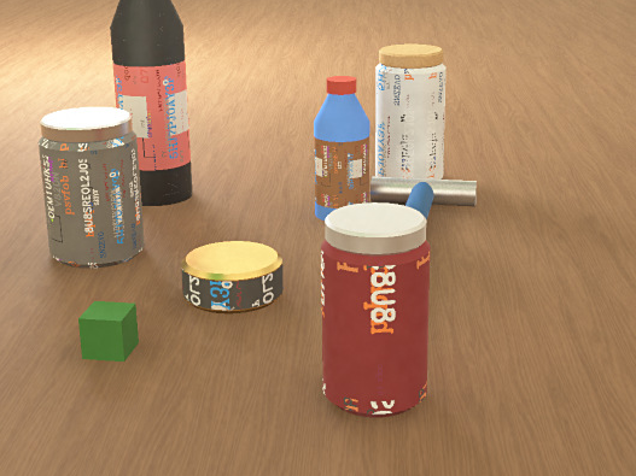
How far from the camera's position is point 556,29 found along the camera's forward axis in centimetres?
221.1

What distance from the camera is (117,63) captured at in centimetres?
110.0

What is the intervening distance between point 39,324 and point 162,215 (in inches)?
11.00

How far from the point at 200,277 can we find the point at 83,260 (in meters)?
0.154

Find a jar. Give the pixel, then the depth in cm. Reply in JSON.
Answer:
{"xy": [409, 112], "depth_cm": 115.1}

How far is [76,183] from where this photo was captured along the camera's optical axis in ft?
3.074

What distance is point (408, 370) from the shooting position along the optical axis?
69.7 cm

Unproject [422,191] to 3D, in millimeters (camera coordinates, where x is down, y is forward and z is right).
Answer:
(-48, 1092, 107)

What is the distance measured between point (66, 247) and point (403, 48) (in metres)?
0.439

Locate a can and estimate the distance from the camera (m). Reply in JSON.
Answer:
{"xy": [232, 277], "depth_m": 0.857}

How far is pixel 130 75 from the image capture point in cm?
109.4

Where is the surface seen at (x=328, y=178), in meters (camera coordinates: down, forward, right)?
(-0.059, 1.067, 0.011)

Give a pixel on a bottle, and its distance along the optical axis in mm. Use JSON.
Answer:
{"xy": [340, 148], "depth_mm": 1053}

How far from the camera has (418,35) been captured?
216.7 cm

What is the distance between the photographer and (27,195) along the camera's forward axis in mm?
1181

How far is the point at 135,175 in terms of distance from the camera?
970mm

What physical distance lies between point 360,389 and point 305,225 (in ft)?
1.292
